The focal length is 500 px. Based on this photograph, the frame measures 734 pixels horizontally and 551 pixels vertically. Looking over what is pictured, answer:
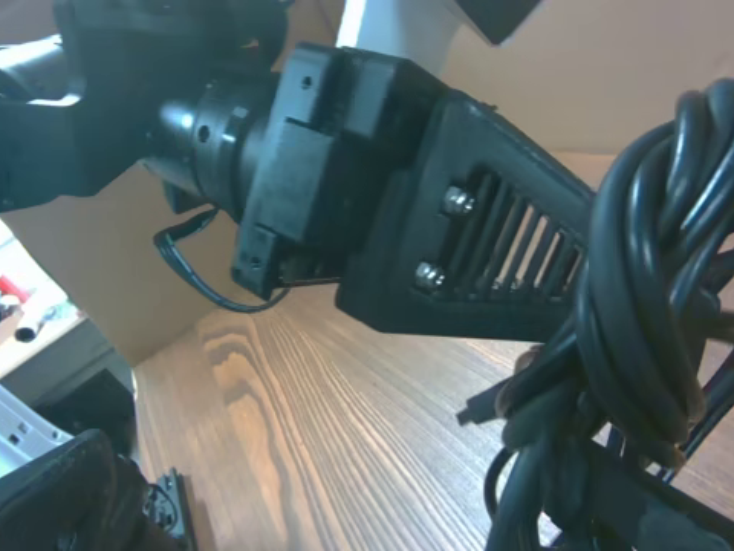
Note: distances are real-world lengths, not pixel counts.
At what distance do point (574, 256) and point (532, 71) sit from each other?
2.473 feet

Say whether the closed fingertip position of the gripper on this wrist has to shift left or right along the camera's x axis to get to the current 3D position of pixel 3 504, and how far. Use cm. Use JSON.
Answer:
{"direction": "left", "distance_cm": 4.2}

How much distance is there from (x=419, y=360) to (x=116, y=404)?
2.167m

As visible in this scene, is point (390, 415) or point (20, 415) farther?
point (390, 415)

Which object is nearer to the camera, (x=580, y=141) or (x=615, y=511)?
(x=615, y=511)

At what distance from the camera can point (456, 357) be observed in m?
0.553

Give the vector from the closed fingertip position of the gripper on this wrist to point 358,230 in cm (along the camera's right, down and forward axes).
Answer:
(0.3, -4.6, 3.6)

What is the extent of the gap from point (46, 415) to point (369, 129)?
8.364 ft

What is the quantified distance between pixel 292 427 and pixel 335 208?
1.663ft

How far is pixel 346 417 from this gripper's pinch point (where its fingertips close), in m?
0.478

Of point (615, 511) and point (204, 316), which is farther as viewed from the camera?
point (204, 316)

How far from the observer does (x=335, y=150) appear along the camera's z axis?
11.4cm

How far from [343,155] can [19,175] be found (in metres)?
0.150

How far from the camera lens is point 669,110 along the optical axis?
2.106ft

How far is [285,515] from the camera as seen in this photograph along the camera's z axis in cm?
48.5

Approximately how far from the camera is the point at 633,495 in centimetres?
7.4

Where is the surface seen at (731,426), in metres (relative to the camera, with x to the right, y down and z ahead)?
(0.261, 0.108, 0.368)

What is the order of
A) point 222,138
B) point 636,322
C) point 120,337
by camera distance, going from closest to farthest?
1. point 636,322
2. point 222,138
3. point 120,337

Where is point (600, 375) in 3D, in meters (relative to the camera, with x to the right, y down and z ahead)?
(0.035, 0.015, 0.076)

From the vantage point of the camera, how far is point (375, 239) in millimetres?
133

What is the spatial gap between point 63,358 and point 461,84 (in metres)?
1.908

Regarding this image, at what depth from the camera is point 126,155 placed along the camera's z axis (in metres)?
0.198

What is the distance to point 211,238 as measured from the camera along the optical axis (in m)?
0.930

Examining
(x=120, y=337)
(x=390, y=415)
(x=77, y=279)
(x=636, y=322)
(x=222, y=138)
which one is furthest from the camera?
(x=120, y=337)

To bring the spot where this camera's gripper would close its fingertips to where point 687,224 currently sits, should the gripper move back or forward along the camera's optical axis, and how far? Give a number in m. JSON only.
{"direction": "back", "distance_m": 0.018}

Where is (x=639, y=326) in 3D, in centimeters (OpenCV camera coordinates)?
(3.9, 0.7, 7.2)

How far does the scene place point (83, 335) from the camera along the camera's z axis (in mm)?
1946
